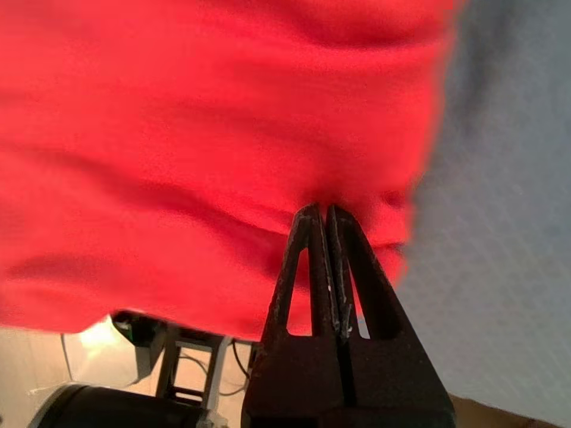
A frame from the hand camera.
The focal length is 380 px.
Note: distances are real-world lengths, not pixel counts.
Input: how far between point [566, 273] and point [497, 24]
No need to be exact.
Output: 105 millimetres
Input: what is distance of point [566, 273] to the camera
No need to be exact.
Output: 152 millimetres
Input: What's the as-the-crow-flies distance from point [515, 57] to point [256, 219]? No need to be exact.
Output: 93 millimetres
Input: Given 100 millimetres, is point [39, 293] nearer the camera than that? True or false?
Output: false
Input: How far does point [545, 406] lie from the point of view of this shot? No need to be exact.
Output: 220 millimetres
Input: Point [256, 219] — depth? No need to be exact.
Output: 126 millimetres
